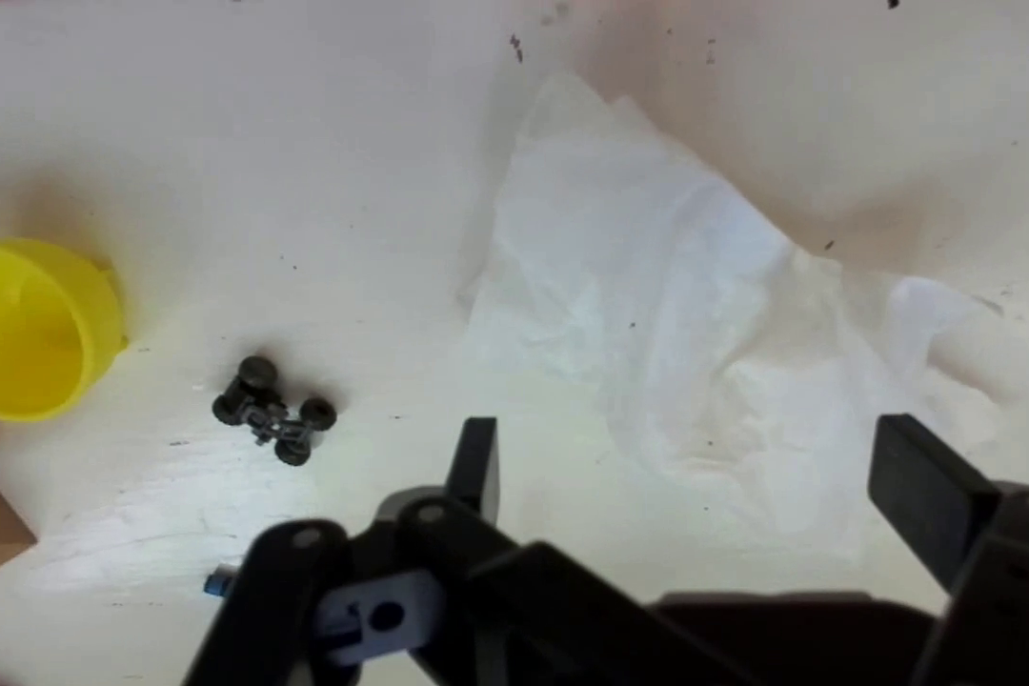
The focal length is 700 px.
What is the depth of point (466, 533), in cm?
11.0
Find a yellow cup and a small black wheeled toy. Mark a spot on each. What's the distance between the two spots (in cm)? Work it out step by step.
Yellow cup: at (88, 325), depth ≈ 22.1 cm
Small black wheeled toy: at (272, 410), depth ≈ 25.2 cm
Gap across the image ≈ 5.4 cm
Depth gap = 25.2 − 22.1 = 3.1 cm
Straight-line distance = √(gap across the image² + depth gap²) = √(5.4² + 3.1²) = 6.2 cm
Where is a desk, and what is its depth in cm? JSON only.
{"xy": [343, 171], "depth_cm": 23.5}
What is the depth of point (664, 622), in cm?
8.2
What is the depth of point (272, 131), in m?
0.23
